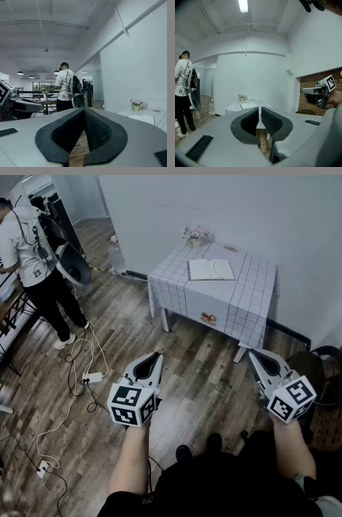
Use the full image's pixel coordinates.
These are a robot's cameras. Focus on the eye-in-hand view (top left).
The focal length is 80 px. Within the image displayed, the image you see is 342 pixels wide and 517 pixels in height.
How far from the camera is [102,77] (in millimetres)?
2070

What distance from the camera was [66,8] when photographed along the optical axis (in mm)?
1615

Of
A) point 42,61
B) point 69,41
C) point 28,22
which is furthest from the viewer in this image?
point 42,61

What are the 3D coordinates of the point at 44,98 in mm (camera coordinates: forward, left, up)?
(2453, 1300, -533)

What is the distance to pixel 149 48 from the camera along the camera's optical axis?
790 millimetres

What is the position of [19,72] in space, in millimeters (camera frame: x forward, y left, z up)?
(4789, 4921, 644)

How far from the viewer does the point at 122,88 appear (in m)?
1.423

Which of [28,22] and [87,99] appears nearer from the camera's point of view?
[28,22]

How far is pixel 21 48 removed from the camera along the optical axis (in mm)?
3556

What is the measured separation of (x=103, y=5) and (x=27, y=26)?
9.880ft

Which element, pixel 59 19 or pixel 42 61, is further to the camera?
pixel 42 61

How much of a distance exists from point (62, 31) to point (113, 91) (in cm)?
316.7

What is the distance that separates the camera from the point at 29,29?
235.4 cm

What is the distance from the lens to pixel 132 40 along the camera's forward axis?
1022mm

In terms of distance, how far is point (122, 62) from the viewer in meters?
1.345

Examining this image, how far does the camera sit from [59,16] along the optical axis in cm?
188.3

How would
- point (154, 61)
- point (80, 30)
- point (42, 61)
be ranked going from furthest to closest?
point (42, 61) > point (80, 30) > point (154, 61)

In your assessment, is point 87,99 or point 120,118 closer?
point 120,118

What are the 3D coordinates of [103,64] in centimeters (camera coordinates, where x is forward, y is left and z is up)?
(198.9, -54.9, 52.4)

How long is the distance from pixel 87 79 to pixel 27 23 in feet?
14.383

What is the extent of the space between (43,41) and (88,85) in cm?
322.1

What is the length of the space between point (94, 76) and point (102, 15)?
12.034ft

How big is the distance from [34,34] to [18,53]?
2.494 meters
